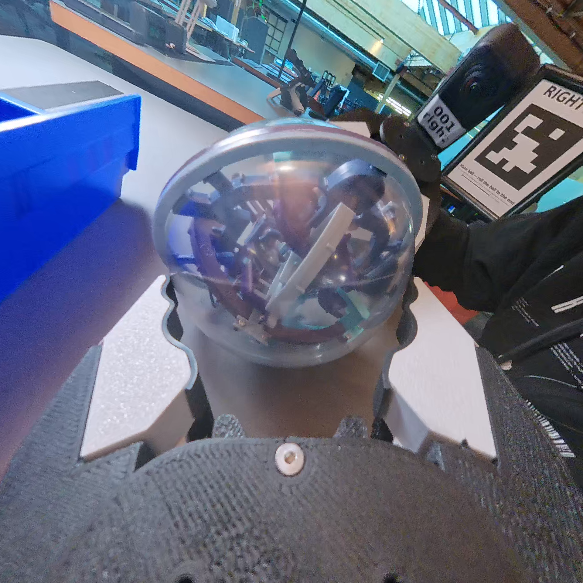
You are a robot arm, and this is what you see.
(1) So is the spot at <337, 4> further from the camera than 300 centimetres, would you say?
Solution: Yep.
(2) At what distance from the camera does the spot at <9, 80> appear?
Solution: Roughly 33.1 centimetres.
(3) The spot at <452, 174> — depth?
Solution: Roughly 73.4 centimetres.
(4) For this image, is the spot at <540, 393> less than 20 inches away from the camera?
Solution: Yep.
